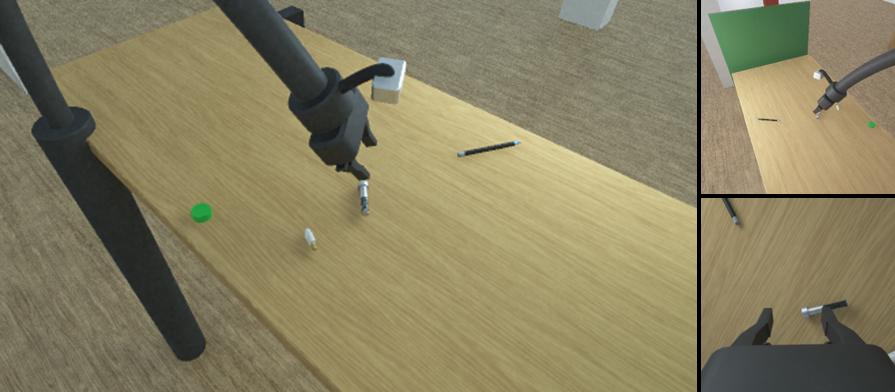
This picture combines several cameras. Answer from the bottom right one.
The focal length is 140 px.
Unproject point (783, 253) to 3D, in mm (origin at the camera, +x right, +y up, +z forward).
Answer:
(-21, 57, 194)

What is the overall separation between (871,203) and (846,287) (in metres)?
0.102

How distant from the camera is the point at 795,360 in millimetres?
63

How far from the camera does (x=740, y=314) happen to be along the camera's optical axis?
0.214m

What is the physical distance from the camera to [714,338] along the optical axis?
8.94 inches

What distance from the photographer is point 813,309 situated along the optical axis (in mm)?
176

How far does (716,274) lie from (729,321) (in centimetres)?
7.8

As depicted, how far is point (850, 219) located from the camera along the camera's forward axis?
172 millimetres

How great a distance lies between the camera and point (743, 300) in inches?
8.32

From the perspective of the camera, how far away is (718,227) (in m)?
0.216

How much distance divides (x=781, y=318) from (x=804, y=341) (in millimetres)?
45

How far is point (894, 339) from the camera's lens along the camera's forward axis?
16.8 centimetres

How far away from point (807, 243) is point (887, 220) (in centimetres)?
9.5

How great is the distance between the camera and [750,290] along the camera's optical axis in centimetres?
20.8

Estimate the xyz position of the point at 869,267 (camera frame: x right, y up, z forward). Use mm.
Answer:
(86, 33, 170)

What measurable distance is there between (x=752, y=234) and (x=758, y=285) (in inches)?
2.95

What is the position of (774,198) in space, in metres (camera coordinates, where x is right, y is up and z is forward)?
(-0.033, 0.133, 0.193)
